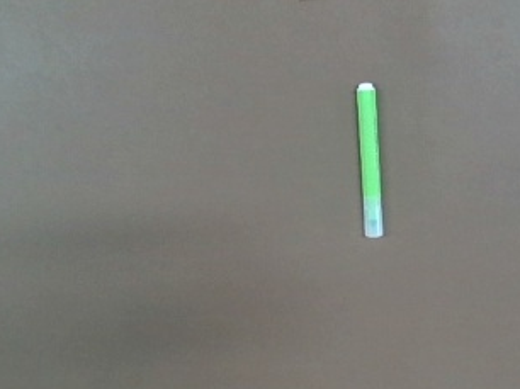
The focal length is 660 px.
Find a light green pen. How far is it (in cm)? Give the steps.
Location: (364, 94)
Edges: (365, 83), (374, 236)
Size in the image = √((374 - 365)² + (236 - 83)²) = 153 px
Physical size ≈ 13.2 cm
Distance from the camera = focal length × physical size / size in the image = 660 × 13.2 / 153 = 56.9 cm
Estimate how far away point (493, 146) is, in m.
0.568
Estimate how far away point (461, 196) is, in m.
0.573
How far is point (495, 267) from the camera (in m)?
0.579
